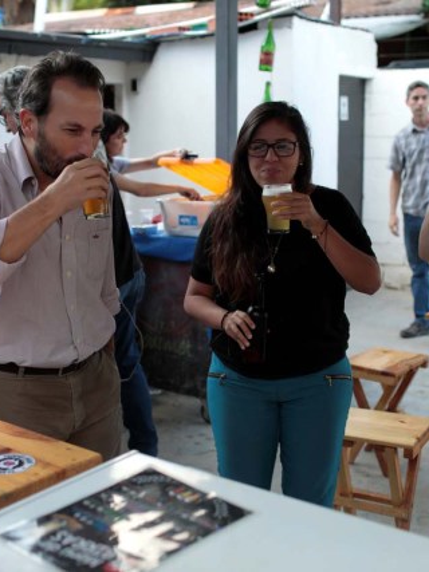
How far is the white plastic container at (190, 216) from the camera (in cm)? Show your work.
Edge pixels: (159, 204), (215, 204)
Physical size ≈ 33.1 cm
Size in pixels = 215 - 159 = 56 px
Focal length ≈ 780 px
Distance = focal length * physical size / size in pixels = 780 * 33.1 / 56 = 461.0 cm
